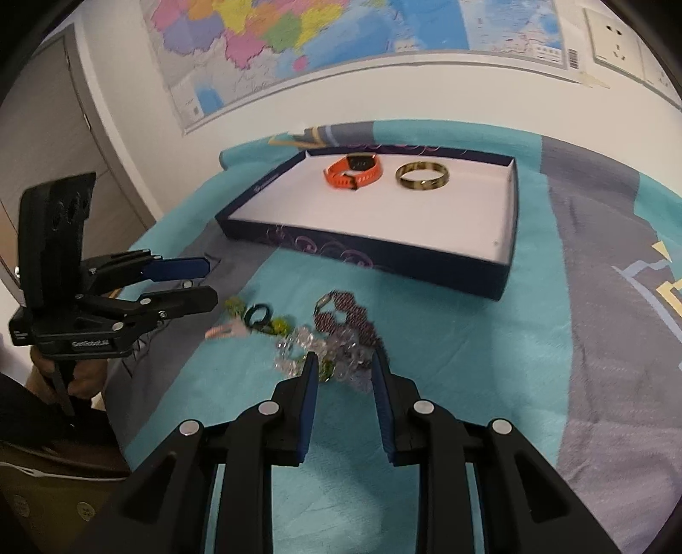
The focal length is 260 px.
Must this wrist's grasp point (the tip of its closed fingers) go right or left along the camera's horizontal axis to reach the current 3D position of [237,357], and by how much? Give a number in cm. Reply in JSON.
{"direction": "left", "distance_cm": 7.6}

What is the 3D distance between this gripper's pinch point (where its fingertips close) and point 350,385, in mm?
18

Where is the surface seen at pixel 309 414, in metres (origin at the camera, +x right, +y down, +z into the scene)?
(-0.011, 0.041, 0.083)

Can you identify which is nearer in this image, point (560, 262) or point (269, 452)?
point (269, 452)

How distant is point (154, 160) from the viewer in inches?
31.55

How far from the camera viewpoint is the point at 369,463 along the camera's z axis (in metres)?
0.109

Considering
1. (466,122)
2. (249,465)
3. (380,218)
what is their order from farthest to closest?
1. (466,122)
2. (380,218)
3. (249,465)

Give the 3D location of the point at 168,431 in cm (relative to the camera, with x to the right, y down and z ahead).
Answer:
(-12.8, 10.1, 14.1)

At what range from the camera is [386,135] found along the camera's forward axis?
345mm

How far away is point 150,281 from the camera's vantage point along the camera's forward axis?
29.0 centimetres

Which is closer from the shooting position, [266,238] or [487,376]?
[487,376]

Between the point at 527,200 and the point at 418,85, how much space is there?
0.754 ft

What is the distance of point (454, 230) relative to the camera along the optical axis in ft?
0.659

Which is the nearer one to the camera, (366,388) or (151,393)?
(366,388)

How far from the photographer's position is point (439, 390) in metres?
0.124

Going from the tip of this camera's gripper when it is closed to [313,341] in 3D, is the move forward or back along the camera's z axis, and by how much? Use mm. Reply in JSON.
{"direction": "forward", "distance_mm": 35}

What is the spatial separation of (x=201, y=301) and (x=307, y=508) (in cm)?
13.9

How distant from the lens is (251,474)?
50 millimetres

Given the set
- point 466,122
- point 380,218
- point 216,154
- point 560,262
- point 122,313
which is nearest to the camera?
point 122,313

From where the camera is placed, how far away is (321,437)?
124mm

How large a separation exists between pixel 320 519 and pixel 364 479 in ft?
0.104

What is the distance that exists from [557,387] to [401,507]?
103 mm

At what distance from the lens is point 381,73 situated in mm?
283

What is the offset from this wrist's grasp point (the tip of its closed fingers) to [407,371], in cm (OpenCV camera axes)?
(3.5, 0.6, 0.8)

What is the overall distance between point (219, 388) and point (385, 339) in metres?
0.118

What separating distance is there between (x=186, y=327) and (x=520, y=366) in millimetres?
260

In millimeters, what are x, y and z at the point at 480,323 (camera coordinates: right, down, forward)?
(84, 17, 143)
